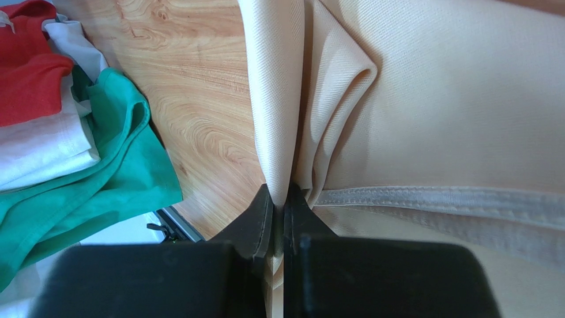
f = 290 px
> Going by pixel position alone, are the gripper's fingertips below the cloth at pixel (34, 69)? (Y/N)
Y.
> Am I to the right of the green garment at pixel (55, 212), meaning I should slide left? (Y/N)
Y.
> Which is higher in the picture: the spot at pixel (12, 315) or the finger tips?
The finger tips are higher in the picture.
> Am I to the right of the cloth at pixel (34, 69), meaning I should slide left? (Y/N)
Y.
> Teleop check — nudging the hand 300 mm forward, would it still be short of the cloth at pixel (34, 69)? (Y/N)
N.
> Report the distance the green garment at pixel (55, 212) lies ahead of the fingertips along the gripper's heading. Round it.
Along the gripper's pointing direction, the green garment at pixel (55, 212) lies ahead of the fingertips by 6 cm.
